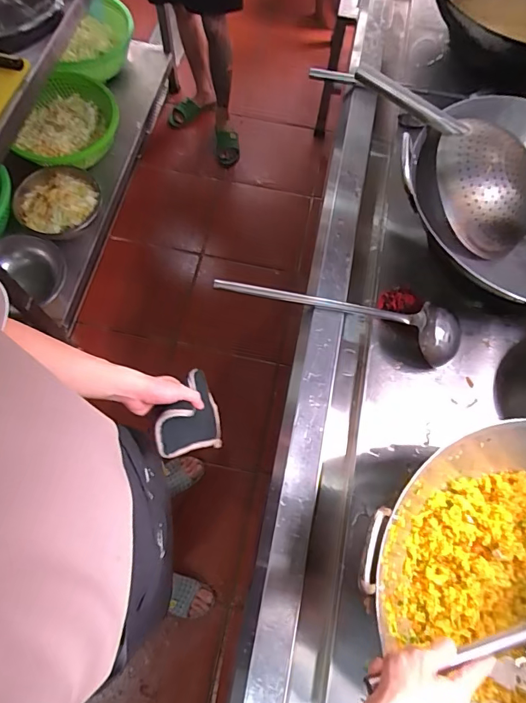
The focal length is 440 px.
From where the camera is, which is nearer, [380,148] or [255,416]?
[380,148]

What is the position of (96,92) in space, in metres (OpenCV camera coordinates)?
(-0.620, -0.964, 1.593)

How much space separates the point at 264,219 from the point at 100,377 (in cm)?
154.1

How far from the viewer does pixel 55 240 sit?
1483 millimetres

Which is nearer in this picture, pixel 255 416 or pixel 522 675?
pixel 522 675

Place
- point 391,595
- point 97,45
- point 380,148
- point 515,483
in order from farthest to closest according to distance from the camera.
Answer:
point 97,45
point 380,148
point 515,483
point 391,595

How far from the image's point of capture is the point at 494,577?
64.9 centimetres

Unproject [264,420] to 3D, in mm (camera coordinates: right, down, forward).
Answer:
(7, 259, 1655)

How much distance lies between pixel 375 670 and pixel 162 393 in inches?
18.15

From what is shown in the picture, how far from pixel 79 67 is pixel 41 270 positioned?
788mm

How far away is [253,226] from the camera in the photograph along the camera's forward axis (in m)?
2.051

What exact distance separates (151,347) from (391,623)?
1.299 metres

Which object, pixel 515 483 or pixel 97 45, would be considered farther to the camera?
pixel 97 45

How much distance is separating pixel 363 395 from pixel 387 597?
361 millimetres

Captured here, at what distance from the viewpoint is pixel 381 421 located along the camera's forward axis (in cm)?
87.7

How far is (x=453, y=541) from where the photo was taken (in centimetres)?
67.4

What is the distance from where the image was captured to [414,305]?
84.9 centimetres

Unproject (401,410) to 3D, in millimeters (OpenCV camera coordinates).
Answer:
(270, 114, 859)

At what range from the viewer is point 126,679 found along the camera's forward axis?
135.6 centimetres

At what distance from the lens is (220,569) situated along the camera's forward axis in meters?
1.551

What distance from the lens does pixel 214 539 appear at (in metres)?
1.593

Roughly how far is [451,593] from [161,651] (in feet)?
3.783

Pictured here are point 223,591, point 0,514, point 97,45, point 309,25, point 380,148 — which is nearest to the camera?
point 0,514
